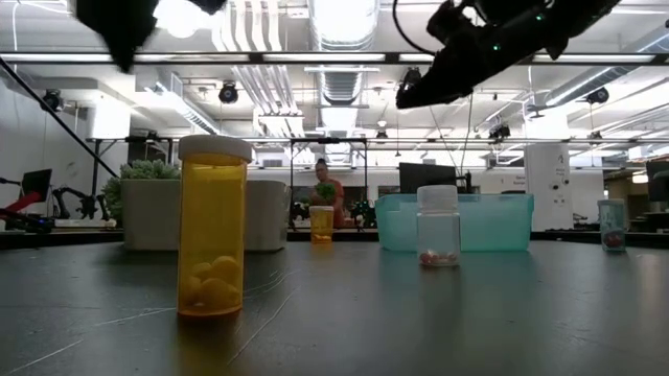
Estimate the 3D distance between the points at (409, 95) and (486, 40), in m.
0.115
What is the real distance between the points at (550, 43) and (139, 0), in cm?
45.9
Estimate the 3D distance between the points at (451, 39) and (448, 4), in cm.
7.3
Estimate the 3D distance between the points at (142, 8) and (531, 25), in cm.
42.2
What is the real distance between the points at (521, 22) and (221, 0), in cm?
35.3
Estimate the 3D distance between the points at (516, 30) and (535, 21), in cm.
2.3
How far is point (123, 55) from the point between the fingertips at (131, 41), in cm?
2.4
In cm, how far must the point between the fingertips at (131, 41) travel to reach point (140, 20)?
2.7
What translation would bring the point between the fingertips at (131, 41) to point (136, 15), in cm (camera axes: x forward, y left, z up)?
-2.1, -1.6, 0.8
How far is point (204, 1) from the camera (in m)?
0.330
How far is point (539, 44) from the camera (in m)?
0.429
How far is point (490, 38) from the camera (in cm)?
42.7
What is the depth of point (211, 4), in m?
0.332
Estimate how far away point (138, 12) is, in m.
0.230
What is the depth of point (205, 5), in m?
0.334
